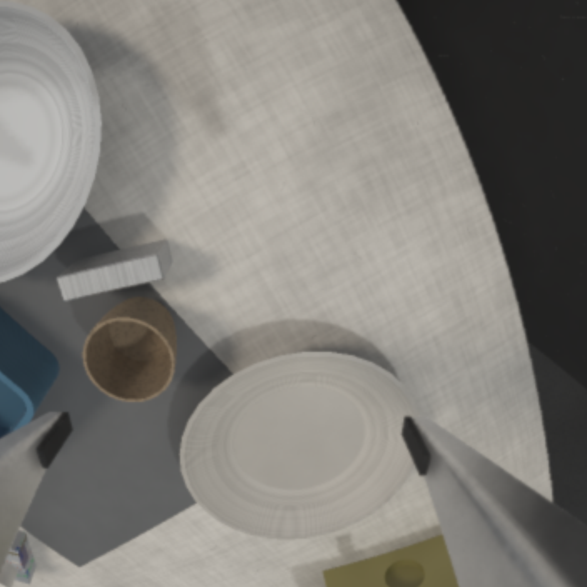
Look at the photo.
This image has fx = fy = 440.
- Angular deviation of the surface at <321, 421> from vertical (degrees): 90
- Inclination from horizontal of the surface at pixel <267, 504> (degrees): 32
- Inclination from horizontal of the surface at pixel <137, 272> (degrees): 0
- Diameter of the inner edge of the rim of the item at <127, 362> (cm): 4.6
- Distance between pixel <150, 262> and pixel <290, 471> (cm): 18.4
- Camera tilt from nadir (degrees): 21
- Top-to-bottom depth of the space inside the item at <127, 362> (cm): 3.8
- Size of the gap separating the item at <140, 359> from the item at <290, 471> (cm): 2.7
